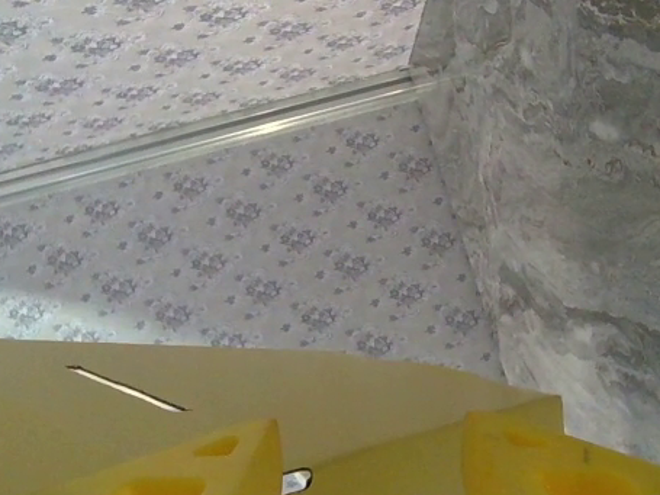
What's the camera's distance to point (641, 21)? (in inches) 11.2 inches
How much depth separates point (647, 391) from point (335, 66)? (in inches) 14.3 inches
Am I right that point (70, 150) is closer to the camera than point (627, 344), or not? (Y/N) N
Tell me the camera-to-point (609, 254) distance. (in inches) 15.4 inches
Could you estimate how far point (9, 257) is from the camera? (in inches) 32.5 inches
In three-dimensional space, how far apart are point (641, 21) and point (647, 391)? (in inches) 10.0 inches
